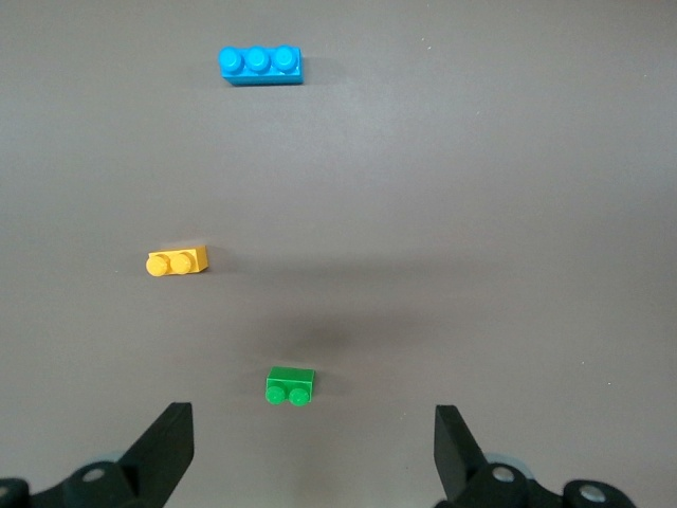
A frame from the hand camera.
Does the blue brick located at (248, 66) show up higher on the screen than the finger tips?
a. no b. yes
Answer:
b
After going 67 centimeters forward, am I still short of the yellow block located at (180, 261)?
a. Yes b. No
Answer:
b
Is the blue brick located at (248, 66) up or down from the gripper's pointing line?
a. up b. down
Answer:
a
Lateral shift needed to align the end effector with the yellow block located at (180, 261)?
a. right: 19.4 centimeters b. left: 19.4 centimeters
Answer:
b
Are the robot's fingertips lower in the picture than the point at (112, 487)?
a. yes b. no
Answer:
b
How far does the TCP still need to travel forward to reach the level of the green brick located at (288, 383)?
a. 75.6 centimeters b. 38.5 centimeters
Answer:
b
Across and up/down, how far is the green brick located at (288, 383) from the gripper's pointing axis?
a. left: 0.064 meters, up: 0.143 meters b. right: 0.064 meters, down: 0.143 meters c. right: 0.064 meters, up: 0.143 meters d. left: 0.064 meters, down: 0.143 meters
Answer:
d
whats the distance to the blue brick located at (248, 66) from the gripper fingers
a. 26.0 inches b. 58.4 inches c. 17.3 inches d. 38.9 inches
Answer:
c
